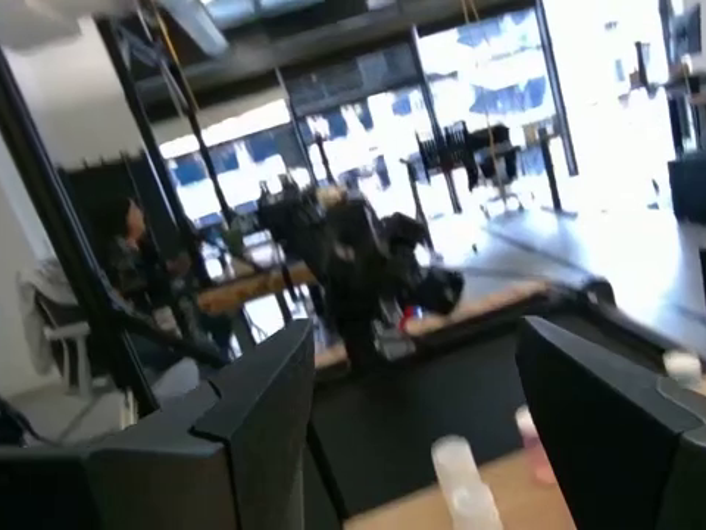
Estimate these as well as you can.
### Can you measure pixel (343,127) to pixel (355,308) in metres?
3.24 m

### Pixel (647,36) is how far from the camera in metres?
3.29 m

### Does the camera see pixel (486,203) from a shorter distance than pixel (355,308)? Return a boolean.
false

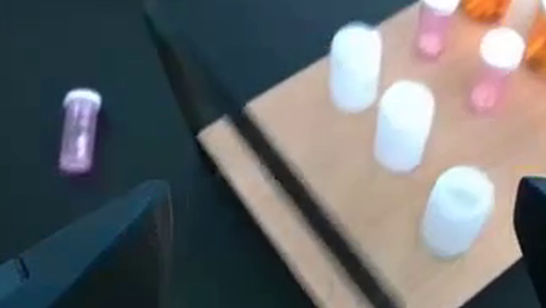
### Can you measure pixel (33,154) to pixel (57,305) in metres?
0.44 m

### Pixel (327,35) is how far from the camera in metres?
0.52 m

### Does the camera see pixel (429,246) from a shorter distance than pixel (270,24)? Return a boolean.
true

